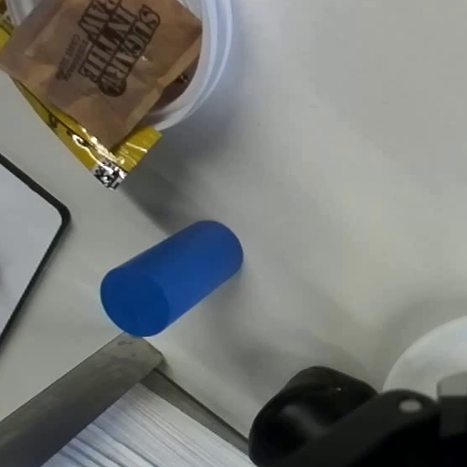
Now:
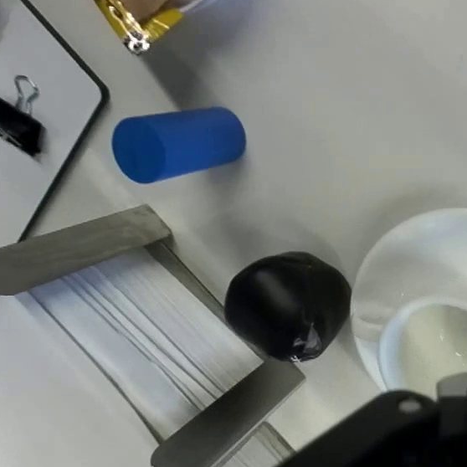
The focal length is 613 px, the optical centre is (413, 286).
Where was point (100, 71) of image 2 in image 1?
[55, 190]
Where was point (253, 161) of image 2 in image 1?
[253, 275]
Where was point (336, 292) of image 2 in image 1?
hidden
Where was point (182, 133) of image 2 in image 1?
[181, 272]
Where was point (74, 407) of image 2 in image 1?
out of view
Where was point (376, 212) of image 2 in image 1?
[402, 317]
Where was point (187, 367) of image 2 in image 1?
out of view
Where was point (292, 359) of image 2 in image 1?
out of view
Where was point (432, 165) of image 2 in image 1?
[463, 265]
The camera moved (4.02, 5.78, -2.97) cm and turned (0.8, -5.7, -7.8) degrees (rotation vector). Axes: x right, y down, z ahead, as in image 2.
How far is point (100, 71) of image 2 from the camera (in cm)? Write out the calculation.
In image 1: (55, 190)
Lens distortion: small
With the camera's turn undone = (55, 190) rotated by (-0.8, 5.7, 7.8) degrees = (148, 162)
Shift in y = 162 − 71 = 91 px
Pixels from centre = 162 − 286 = -124 px
Depth = (focal length × move down − pixels from centre × move ahead) ÷ shift = (613 × 5.78 − (-124) × (-2.97)) ÷ 91 = (3543.14 − 368.28) ÷ 91 = 3174.86 ÷ 91 = 34.9 cm
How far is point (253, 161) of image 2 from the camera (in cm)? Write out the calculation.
In image 1: (253, 275)
Lens distortion: small
With the camera's turn undone = (253, 275) rotated by (-0.8, 5.7, 7.8) degrees = (319, 267)
Shift in y = 267 − 161 = 106 px
Pixels from centre = 267 − 286 = -19 px
Depth = (focal length × move down − pixels from centre × move ahead) ÷ shift = (613 × 5.78 − (-19) × (-2.97)) ÷ 106 = (3543.14 − 56.43) ÷ 106 = 3486.71 ÷ 106 = 32.9 cm
